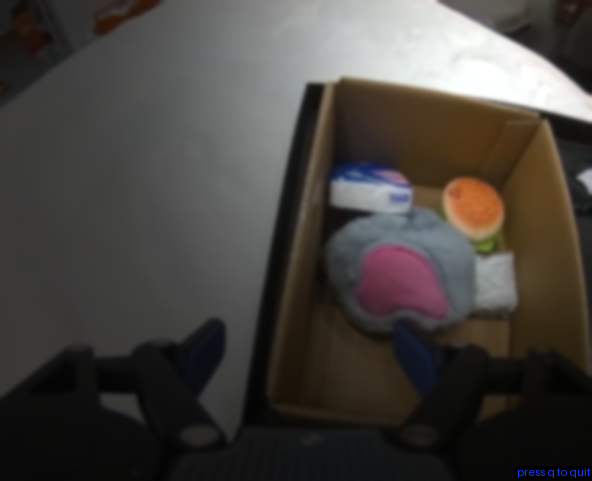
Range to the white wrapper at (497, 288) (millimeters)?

220 mm

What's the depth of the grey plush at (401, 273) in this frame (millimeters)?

193 mm

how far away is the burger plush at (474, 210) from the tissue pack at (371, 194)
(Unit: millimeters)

80 mm

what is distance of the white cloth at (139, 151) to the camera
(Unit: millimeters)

366 mm

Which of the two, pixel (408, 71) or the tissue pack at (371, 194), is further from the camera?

pixel (408, 71)

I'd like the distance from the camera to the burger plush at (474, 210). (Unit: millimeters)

241 mm

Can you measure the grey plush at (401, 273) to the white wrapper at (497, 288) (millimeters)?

82 mm

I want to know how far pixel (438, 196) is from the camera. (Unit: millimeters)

290 mm

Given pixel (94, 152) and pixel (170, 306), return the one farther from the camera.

pixel (94, 152)

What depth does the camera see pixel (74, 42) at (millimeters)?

1161 mm

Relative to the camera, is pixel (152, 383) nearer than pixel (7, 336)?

yes

